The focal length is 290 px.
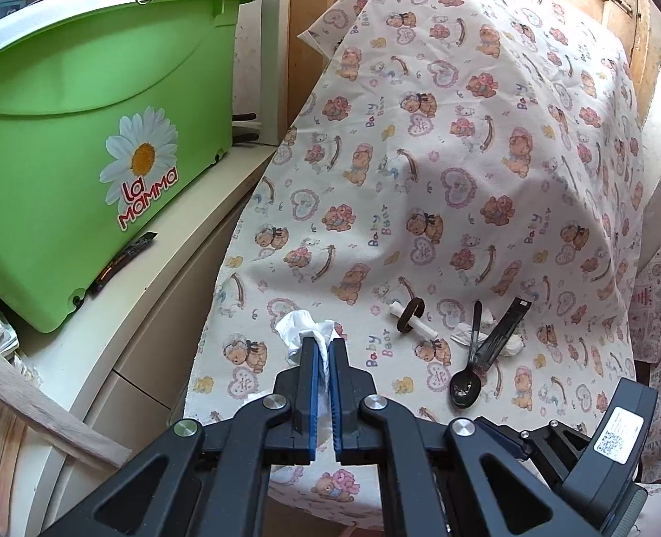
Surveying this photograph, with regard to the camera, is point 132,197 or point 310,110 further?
point 310,110

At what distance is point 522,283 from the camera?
253 millimetres

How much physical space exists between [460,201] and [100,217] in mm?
333

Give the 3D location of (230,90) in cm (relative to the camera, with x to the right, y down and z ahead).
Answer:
(-14.0, -25.5, 33.1)

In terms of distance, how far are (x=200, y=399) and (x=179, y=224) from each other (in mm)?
201

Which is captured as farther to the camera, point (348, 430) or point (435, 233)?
point (435, 233)

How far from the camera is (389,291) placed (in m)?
0.28

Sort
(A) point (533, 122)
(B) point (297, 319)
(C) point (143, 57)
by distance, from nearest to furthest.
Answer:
1. (B) point (297, 319)
2. (C) point (143, 57)
3. (A) point (533, 122)

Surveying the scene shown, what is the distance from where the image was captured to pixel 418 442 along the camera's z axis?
0.06 meters

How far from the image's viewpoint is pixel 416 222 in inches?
10.18

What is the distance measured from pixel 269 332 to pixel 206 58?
12.49 inches

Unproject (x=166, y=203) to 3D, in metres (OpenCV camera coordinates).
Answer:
(-0.199, -0.080, 0.301)

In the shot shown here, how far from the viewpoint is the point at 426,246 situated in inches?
10.33

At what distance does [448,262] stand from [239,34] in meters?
0.46

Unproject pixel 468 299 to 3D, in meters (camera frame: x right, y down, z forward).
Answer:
(0.142, 0.031, 0.269)

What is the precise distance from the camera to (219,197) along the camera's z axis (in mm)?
335

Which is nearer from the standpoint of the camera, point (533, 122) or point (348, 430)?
point (348, 430)

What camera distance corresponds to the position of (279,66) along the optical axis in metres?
0.33

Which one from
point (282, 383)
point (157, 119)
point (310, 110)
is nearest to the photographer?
point (282, 383)

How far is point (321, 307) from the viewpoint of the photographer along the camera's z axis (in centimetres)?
26.3

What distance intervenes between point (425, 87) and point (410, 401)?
0.29 meters

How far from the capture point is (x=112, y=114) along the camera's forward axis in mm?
163

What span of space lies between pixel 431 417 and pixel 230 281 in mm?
215
